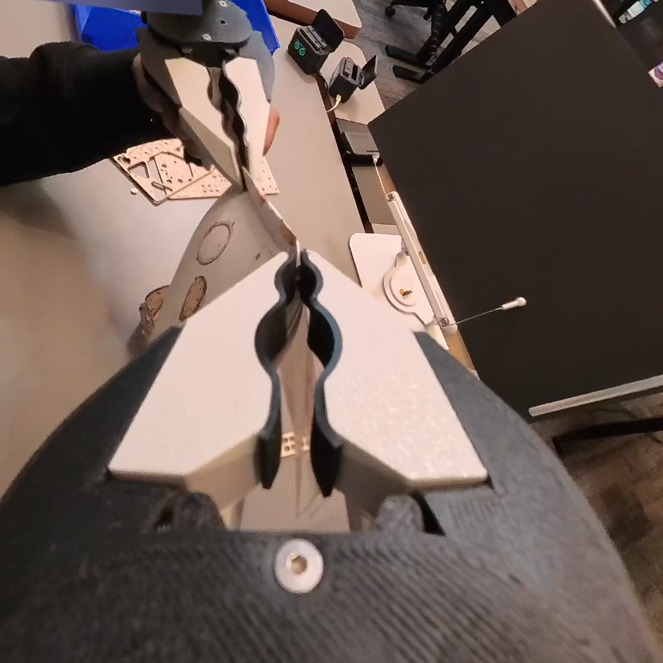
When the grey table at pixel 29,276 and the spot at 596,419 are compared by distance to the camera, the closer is the grey table at pixel 29,276.
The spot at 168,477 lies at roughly 65 millimetres from the camera.
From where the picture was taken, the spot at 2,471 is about 359 millimetres away.
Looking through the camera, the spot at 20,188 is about 434 millimetres away.
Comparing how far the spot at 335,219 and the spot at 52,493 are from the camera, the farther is the spot at 335,219.
